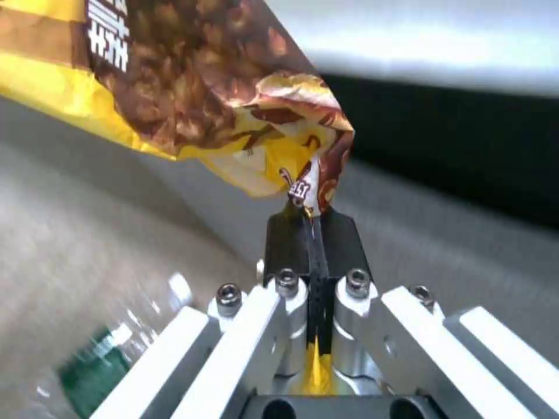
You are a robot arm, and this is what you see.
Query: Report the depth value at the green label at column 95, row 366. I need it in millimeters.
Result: The camera is 342 millimeters from the green label at column 95, row 366.
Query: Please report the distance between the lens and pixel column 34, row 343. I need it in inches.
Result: It's about 14.6 inches away.
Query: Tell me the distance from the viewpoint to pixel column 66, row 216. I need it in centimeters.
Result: Around 48.0 centimeters.
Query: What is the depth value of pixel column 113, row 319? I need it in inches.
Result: Roughly 15.3 inches from the viewpoint.
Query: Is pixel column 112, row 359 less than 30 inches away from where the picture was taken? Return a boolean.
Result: true
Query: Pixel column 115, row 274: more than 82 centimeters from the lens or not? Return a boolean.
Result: false
